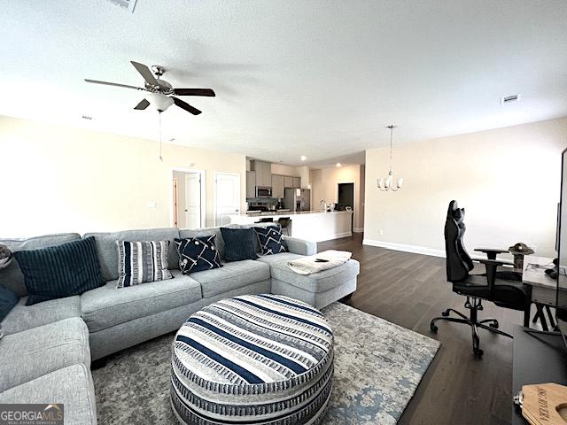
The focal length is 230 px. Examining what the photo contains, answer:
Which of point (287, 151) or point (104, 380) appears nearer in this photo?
point (104, 380)

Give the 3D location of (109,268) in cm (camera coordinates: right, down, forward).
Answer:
(-170, 55, 223)

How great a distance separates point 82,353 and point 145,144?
16.8 feet

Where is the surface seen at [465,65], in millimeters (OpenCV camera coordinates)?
(1823, -1468, 2293)

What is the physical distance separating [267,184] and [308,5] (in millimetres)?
6656

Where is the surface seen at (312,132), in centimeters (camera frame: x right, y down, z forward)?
(57, -160, 457)

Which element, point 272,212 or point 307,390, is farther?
point 272,212

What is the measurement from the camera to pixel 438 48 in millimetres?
2043

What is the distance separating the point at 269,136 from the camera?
16.2ft

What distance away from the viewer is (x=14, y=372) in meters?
1.05

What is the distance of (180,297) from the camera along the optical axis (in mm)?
2070

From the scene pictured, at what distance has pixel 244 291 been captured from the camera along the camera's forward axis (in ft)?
8.32

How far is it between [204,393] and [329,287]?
1677 mm

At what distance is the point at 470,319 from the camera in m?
2.18

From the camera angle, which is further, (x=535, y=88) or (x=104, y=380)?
(x=535, y=88)

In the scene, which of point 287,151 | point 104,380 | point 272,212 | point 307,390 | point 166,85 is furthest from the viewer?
point 272,212

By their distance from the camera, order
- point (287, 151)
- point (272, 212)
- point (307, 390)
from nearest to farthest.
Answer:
point (307, 390), point (287, 151), point (272, 212)

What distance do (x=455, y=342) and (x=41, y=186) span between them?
655cm

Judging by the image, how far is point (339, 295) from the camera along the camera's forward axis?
107 inches

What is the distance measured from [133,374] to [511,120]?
6164 mm

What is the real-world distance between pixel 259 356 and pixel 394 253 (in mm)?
4968

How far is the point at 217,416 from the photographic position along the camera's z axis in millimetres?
1062

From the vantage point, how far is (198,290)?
219 centimetres
